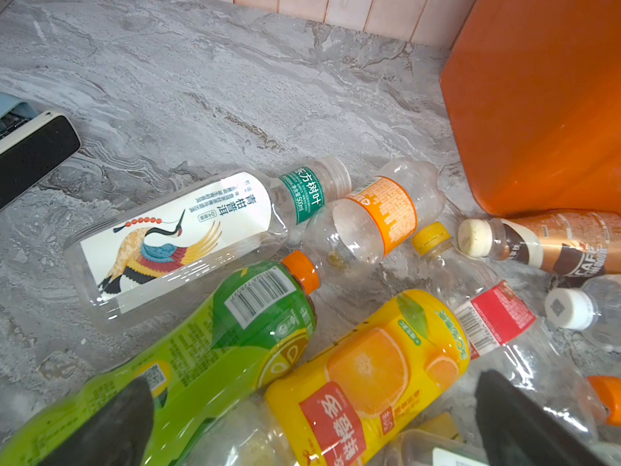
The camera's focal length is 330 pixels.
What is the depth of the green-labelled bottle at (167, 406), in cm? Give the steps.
Physical size ~ 5.2 cm
Edges: (133, 358), (194, 443)
Size in pixels = sqrt((194 - 133)**2 + (443 - 358)**2) = 105 px
Distance from the camera = focal length * physical size / size in pixels = 330 * 5.2 / 105 = 16.3 cm
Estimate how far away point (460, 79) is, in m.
0.40
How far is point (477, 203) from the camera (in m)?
0.35
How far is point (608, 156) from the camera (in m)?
0.26
